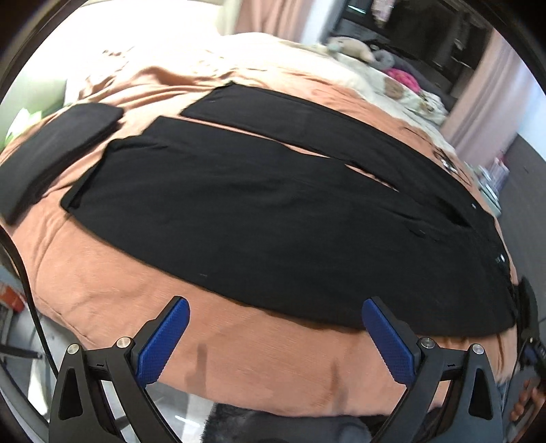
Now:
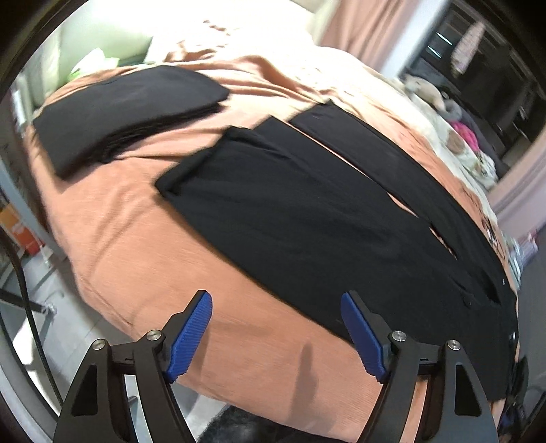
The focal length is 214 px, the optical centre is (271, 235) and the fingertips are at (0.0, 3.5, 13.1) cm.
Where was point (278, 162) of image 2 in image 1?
[159, 153]
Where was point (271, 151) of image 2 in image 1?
[152, 147]
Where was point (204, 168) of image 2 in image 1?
[94, 181]
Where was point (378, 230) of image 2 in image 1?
[265, 181]
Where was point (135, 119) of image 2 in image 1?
[49, 162]
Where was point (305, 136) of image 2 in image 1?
[195, 122]
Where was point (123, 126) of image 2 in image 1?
[41, 171]
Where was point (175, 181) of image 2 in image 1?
[73, 198]
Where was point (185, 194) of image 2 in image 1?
[81, 205]
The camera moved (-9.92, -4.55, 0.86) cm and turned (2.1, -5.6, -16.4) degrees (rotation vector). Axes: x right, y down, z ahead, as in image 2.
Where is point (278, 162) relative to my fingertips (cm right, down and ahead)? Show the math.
Same point in image 1: (159, 153)
Lens distortion: too large to triangulate
Estimated depth: about 24.2 cm
Right of the camera: about 0.9 cm
Down from the camera: about -8.6 cm
Offset = (right, down, depth) - fingertips = (0.9, -8.6, 24.2) - (0.0, 3.5, 13.1) = (0.9, -12.1, 11.1) cm
Between the fingers? no
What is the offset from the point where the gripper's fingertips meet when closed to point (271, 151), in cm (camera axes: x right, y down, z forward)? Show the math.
Same point in image 1: (152, 147)
Lens distortion: too large to triangulate
Estimated depth: about 24.8 cm
Right of the camera: about 0.0 cm
Down from the camera: about -10.2 cm
Offset = (right, down, depth) - fingertips = (0.0, -10.2, 24.8) - (0.0, 3.5, 13.1) = (0.0, -13.7, 11.7) cm
Between the fingers? no
